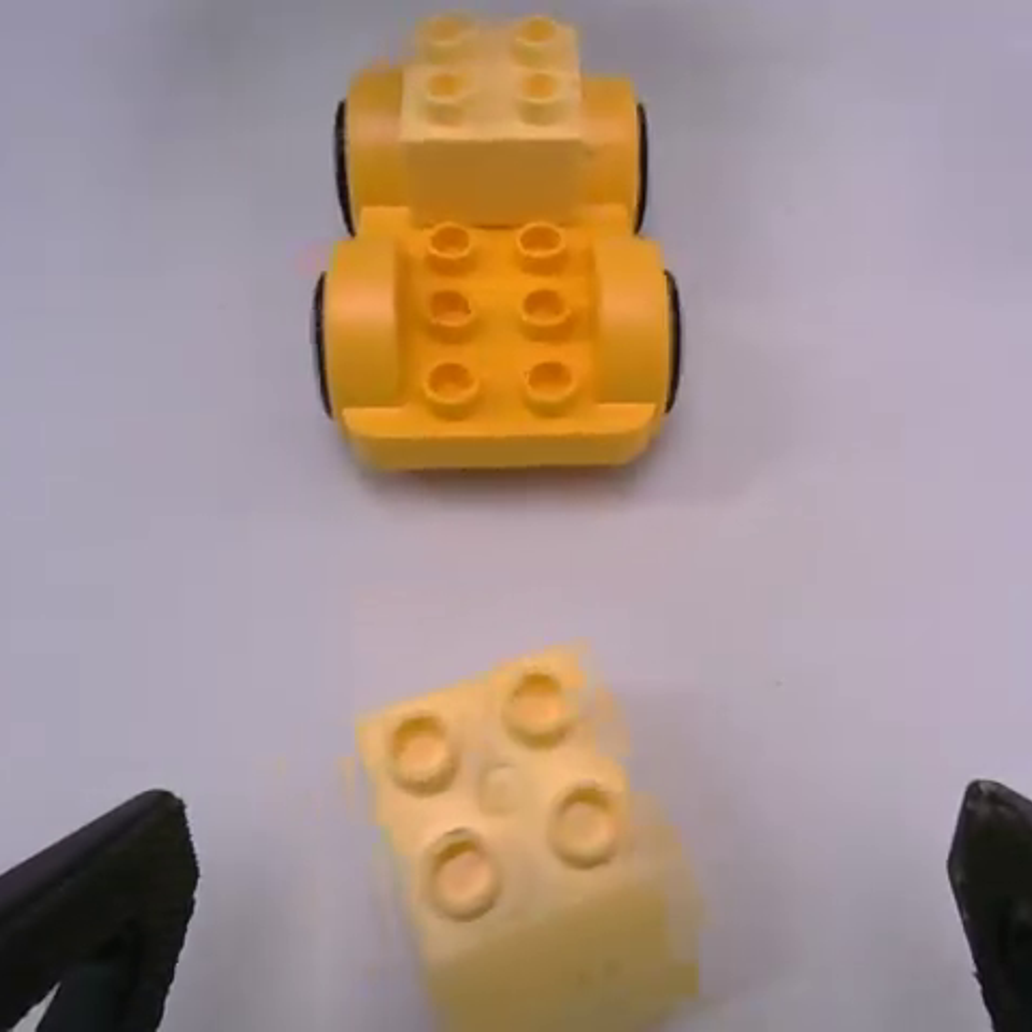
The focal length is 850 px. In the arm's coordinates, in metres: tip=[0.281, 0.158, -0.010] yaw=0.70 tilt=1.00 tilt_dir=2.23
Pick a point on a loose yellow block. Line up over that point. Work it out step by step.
Loose yellow block: pixel (540, 873)
Where the gripper would land: (567, 843)
Offset right in the image ≈ -0.003 m
Offset up in the image ≈ -0.004 m
Image right, in the arm's axes = (cos(yaw), sin(yaw)) = (cos(0.70), sin(0.70)) = (0.765, 0.644)
Image up, in the arm's axes = (-sin(yaw), cos(yaw)) = (-0.644, 0.765)
Move = offset right × image right + offset up × image up = -0.003 × (0.765, 0.644) + (-0.004) × (-0.644, 0.765) = (0.000, -0.005) m
Goal = tip + move = (0.281, 0.158) + (0.000, -0.005) = (0.281, 0.153) m
Length of the move = √(0.000² + (-0.005)²) = 0.005 m
Lined up to begin with (within 0.02 m)? 0.005 < 0.02, so yes
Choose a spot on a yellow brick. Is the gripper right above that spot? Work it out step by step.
Yellow brick: pixel (493, 149)
Where the gripper would land: (567, 843)
Offset right in the image ≈ -0.014 m
Offset up in the image ≈ 0.110 m
Image right, in the arm's axes = (cos(yaw), sin(yaw)) = (cos(0.70), sin(0.70)) = (0.765, 0.644)
Image up, in the arm's axes = (-sin(yaw), cos(yaw)) = (-0.644, 0.765)
Move = offset right × image right + offset up × image up = -0.014 × (0.765, 0.644) + 0.110 × (-0.644, 0.765) = (-0.082, 0.075) m
Goal = tip + move = (0.281, 0.158) + (-0.082, 0.075) = (0.199, 0.233) m
Length of the move = √((-0.082)² + 0.075²) = 0.111 m
Lined up (within 0.02 m)? 0.111 ≥ 0.02, so no
